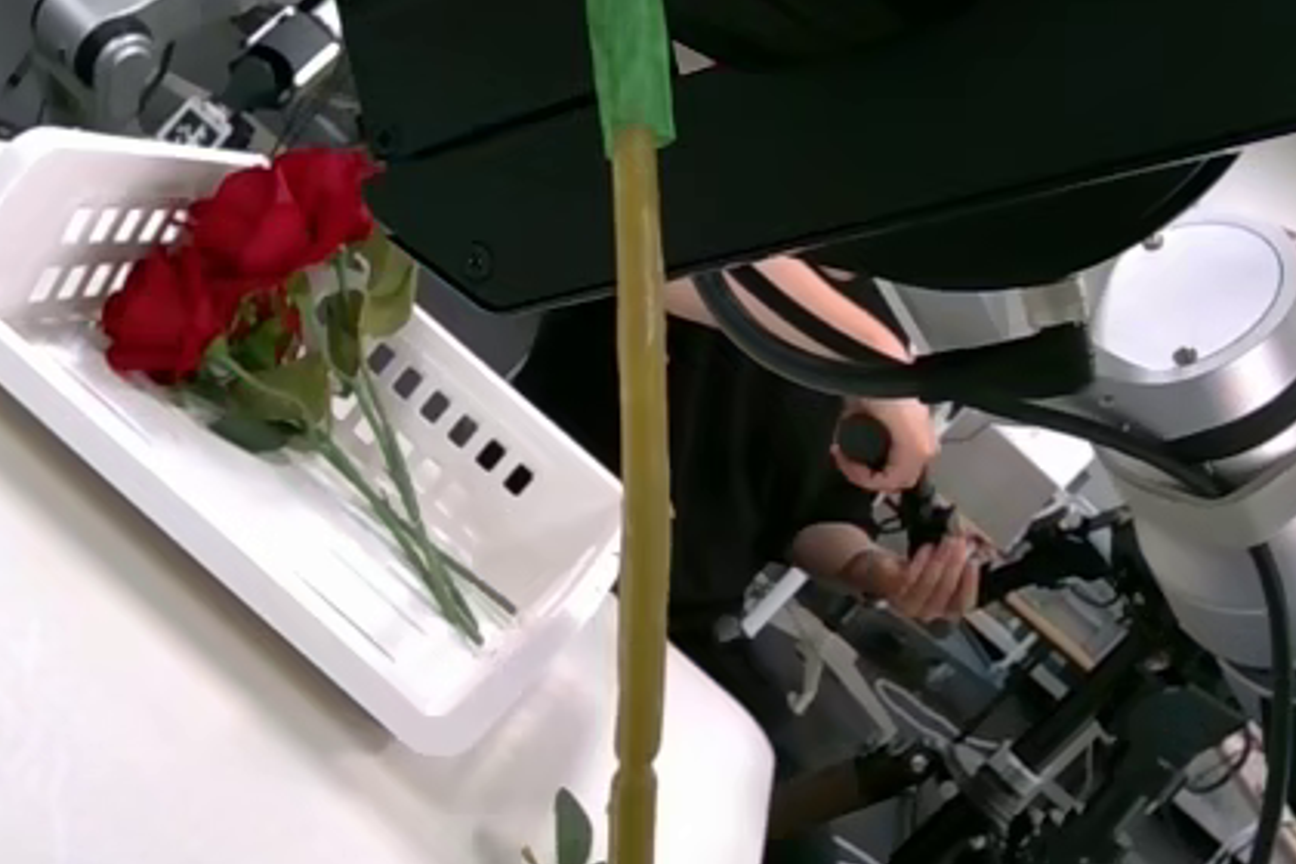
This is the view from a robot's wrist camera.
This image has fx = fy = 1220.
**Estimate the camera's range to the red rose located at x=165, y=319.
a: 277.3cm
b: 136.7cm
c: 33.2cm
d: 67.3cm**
d

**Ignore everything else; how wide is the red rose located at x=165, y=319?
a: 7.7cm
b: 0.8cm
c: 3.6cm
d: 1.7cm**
a

